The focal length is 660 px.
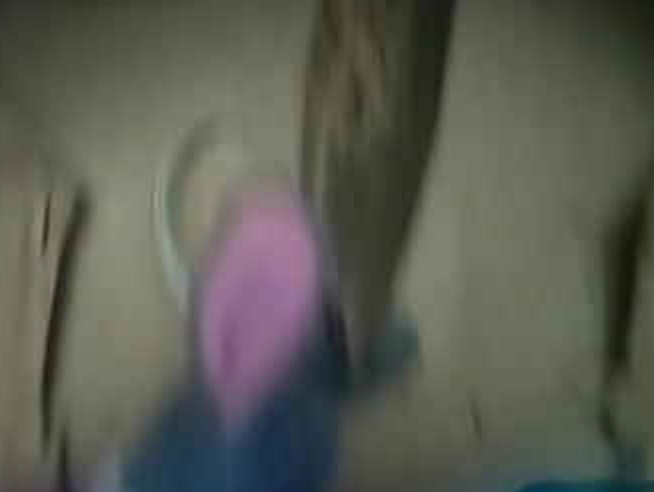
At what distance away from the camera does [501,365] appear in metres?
0.124

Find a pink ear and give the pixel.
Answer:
(259, 315)

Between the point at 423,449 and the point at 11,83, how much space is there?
0.096m

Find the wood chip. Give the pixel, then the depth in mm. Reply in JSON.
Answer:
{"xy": [377, 125], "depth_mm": 113}

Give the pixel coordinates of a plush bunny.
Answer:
(237, 487)

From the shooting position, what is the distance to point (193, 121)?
0.112 m

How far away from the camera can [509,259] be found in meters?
0.124

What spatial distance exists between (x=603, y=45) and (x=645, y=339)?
54 mm

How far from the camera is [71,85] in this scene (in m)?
0.108

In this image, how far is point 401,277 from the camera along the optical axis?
0.391ft

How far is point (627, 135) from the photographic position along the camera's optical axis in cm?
12.8

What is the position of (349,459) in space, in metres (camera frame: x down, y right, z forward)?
(0.038, 0.004, 0.116)

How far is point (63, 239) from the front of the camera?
0.105m

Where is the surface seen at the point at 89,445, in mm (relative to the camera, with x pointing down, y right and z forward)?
(33, -40, 104)

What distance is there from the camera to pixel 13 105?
10.5 cm

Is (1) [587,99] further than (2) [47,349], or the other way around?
(1) [587,99]

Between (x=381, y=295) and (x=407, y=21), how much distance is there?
0.151 ft

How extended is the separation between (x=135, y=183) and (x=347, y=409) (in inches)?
2.14
